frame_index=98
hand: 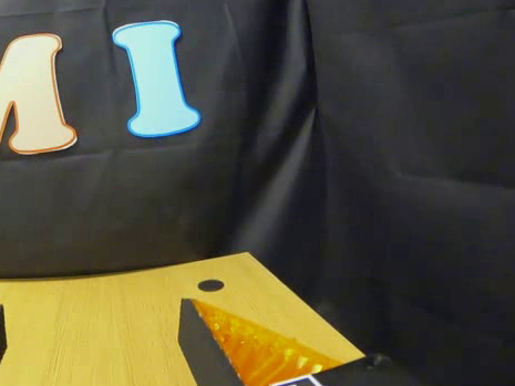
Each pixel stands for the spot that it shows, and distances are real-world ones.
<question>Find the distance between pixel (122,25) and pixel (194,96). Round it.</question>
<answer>It comes to 26 centimeters.</answer>
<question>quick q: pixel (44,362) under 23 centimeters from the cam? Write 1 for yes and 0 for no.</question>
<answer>0</answer>
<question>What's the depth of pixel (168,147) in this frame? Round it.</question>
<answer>It's about 77 centimeters away.</answer>
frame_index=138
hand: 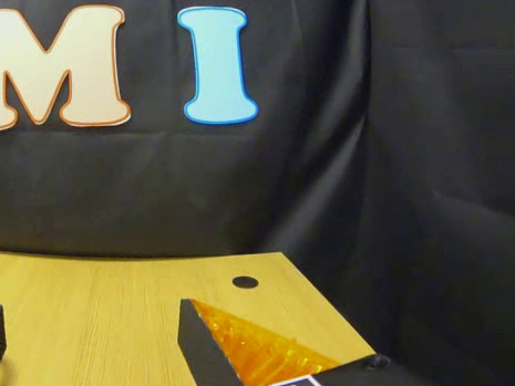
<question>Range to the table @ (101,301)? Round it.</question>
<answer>I'd say 58 centimeters.</answer>
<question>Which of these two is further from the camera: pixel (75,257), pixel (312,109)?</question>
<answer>The farther one is pixel (312,109).</answer>
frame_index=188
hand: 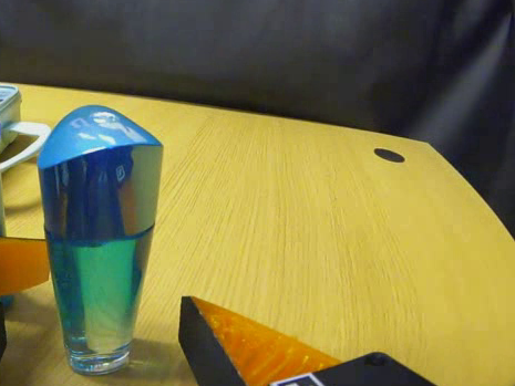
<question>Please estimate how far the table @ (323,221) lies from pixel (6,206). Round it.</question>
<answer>roughly 30 centimeters</answer>
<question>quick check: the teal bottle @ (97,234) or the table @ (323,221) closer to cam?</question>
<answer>The teal bottle is nearer.</answer>
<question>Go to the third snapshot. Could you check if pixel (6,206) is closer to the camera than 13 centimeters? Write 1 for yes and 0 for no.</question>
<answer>0</answer>
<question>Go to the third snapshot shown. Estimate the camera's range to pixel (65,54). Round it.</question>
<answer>Roughly 62 centimeters from the viewpoint.</answer>
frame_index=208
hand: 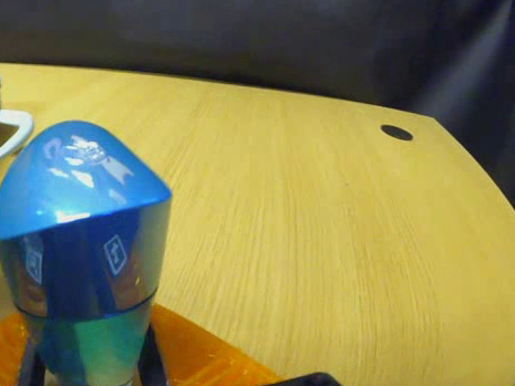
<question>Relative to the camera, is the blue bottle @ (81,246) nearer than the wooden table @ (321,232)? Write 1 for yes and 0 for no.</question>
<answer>1</answer>
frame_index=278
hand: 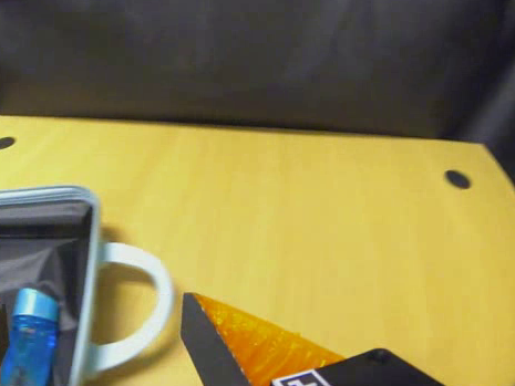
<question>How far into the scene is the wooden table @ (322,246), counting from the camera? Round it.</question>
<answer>Approximately 43 centimeters.</answer>
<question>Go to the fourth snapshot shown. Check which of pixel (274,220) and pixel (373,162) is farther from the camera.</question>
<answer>Pixel (373,162), I'd say.</answer>
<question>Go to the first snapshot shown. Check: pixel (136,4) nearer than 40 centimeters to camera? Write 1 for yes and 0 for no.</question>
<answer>0</answer>
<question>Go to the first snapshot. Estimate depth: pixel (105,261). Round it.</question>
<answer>Maybe 76 centimeters.</answer>
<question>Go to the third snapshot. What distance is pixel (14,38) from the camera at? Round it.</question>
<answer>Maybe 59 centimeters.</answer>
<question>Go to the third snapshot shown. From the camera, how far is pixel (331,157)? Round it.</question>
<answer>Depth: 52 centimeters.</answer>
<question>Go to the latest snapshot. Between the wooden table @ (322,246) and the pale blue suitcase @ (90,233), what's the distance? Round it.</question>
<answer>approx 27 centimeters</answer>
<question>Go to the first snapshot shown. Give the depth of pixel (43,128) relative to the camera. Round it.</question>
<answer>64 centimeters from the camera.</answer>
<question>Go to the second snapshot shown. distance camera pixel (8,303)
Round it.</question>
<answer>I'd say 49 centimeters.</answer>
